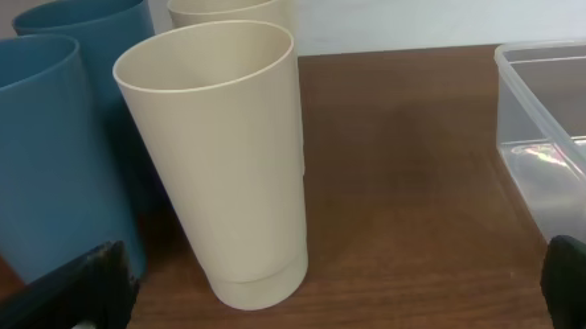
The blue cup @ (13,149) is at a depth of 8.3 in.
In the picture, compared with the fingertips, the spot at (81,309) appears lower.
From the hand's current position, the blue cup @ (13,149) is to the left.
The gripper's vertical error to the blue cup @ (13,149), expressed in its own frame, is 1.5 in down.
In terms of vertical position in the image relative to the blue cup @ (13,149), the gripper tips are further down.
